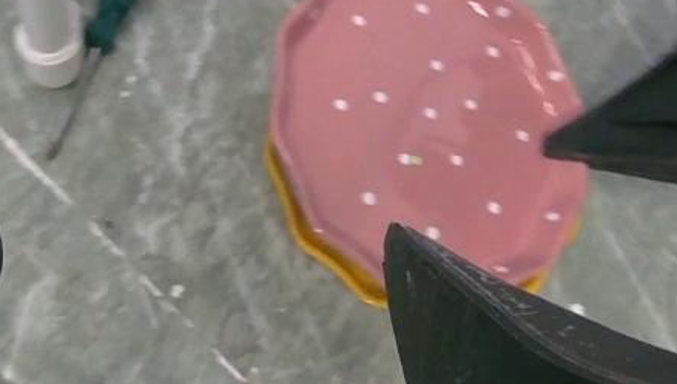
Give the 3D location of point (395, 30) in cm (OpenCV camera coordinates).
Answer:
(3.0, -9.1, 37.9)

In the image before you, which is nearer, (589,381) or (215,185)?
(589,381)

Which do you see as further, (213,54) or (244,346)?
(213,54)

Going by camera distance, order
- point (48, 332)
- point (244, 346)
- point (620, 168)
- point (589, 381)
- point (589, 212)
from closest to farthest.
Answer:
point (589, 381) < point (48, 332) < point (244, 346) < point (620, 168) < point (589, 212)

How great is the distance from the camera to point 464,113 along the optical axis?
1.267ft

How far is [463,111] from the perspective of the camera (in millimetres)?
386

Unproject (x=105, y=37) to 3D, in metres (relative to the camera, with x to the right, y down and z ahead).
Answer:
(-0.137, -0.091, 0.373)

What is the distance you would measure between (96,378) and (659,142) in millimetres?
321

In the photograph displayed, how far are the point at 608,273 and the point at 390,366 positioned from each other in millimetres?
157

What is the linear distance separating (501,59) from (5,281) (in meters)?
0.307

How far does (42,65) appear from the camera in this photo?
1.085 feet

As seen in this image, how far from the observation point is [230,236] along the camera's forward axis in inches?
15.10

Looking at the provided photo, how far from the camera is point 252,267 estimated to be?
0.383 meters

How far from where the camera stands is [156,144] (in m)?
0.383

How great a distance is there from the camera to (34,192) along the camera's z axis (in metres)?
0.354

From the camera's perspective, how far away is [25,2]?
27.9 centimetres

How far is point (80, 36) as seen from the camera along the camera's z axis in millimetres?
346

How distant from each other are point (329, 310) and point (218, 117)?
0.431 ft

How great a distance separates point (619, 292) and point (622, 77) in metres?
0.150

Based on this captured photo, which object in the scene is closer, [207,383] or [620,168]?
[207,383]

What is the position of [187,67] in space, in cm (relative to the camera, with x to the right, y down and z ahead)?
(-9.4, -7.8, 40.2)

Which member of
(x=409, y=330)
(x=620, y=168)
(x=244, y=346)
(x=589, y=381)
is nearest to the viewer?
(x=589, y=381)

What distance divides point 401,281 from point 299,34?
24.0cm
